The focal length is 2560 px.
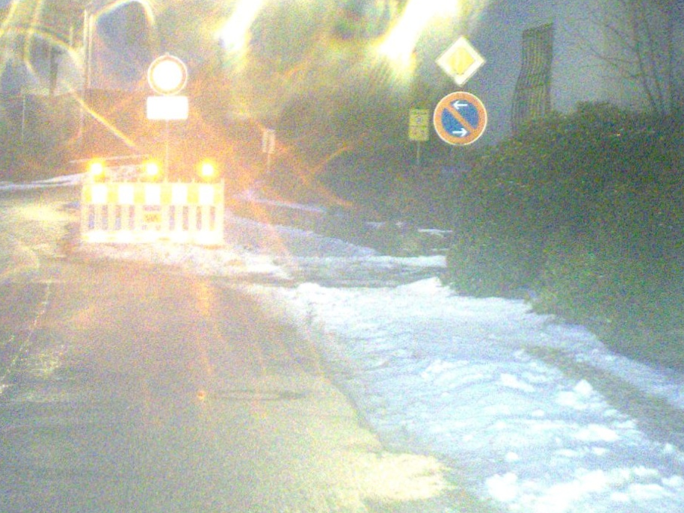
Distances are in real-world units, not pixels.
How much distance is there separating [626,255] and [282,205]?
57.2 feet

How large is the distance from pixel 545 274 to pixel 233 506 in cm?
1411

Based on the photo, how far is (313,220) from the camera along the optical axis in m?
38.4

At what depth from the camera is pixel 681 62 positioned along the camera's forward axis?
33472 millimetres

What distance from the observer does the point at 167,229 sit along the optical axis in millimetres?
38189

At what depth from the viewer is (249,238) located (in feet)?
126

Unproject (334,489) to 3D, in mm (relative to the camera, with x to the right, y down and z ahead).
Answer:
(-38, 1148, 12760)

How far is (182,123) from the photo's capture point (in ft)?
126

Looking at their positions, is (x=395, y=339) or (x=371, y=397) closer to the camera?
(x=371, y=397)

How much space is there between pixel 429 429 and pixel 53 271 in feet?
76.3

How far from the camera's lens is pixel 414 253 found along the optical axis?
34.5 m

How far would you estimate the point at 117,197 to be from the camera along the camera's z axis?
1500 inches

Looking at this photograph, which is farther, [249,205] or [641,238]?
[249,205]

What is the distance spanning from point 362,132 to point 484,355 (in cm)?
1878

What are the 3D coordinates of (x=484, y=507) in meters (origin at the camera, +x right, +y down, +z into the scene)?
(0.66, 1.15, 11.93)

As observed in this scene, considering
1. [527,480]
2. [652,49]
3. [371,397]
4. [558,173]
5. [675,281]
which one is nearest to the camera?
[527,480]

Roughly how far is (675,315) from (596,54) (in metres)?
14.0

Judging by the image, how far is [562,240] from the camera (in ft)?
83.2

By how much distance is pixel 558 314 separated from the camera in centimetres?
2268

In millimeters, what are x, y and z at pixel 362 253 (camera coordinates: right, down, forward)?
(312, -38, 38241)

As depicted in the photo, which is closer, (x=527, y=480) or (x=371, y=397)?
(x=527, y=480)

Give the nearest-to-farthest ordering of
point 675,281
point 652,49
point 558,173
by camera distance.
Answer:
point 675,281 < point 558,173 < point 652,49

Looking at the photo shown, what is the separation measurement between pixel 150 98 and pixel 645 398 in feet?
74.5
